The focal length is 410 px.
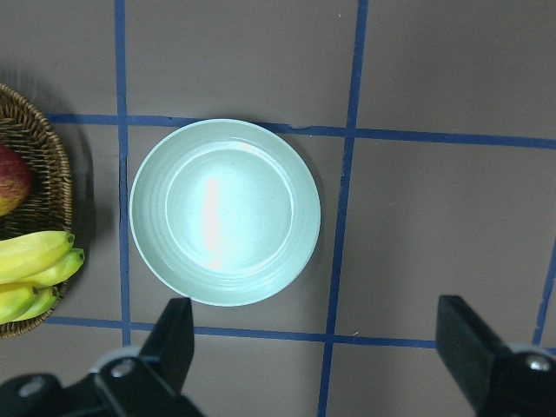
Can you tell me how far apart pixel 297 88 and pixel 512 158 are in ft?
0.774

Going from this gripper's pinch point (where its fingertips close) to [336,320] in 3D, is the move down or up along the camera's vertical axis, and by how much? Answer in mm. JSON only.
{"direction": "down", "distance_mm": 92}

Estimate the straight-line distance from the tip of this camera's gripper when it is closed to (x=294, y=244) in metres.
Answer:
0.276

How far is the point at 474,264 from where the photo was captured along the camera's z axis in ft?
1.476

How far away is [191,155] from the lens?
1.382ft

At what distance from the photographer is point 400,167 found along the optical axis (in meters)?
0.429

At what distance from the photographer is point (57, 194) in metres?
0.425

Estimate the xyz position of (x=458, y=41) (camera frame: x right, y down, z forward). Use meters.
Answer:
(0.172, -0.164, 0.401)

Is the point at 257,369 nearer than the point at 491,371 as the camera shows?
No

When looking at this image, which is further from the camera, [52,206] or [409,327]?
[409,327]

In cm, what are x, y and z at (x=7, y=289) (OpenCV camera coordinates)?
(-25.8, 7.7, 37.6)

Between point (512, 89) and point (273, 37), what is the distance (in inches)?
9.74

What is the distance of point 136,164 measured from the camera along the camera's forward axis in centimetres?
43.4

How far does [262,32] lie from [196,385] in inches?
16.05

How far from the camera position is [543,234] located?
441 millimetres

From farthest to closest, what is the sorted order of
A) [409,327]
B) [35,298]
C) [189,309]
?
[409,327] → [35,298] → [189,309]

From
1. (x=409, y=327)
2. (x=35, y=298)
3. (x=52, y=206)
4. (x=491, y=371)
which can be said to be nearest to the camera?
(x=491, y=371)

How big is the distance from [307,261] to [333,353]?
0.420 feet

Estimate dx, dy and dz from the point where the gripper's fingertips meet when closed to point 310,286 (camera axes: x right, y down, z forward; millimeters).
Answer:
(18, 51, 301)

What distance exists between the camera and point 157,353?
10.9 cm

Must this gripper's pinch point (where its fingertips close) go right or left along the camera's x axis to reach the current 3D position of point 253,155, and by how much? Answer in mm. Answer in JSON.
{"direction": "left", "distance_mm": 44}

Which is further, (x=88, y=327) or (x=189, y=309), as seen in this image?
(x=88, y=327)

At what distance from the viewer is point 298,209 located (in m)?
0.430

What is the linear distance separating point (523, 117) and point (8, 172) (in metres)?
0.513

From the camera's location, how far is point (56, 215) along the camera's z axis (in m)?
0.425

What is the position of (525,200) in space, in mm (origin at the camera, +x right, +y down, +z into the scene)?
(257, -7, 434)

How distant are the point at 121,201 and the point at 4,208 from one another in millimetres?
106
